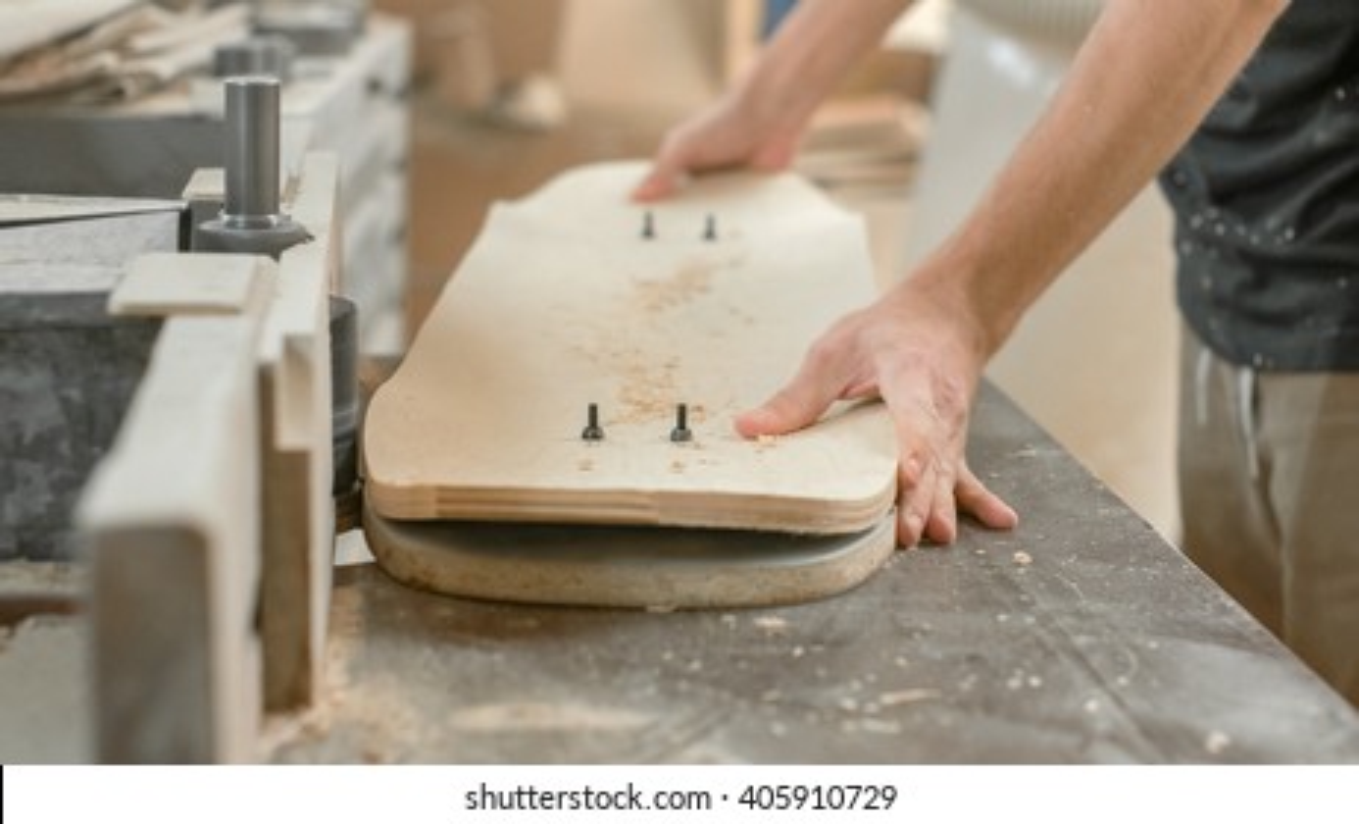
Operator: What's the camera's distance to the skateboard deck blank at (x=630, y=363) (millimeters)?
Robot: 1245 millimeters.
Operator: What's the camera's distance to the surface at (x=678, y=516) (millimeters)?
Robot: 1076 millimeters.
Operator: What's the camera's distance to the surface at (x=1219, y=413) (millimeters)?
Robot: 1518 millimeters.
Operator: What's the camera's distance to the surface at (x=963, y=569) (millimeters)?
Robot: 1134 millimeters.
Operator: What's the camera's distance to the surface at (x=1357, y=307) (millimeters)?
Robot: 1391 millimeters.
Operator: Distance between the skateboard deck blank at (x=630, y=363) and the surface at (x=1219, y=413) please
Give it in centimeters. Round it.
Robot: 41 centimeters.
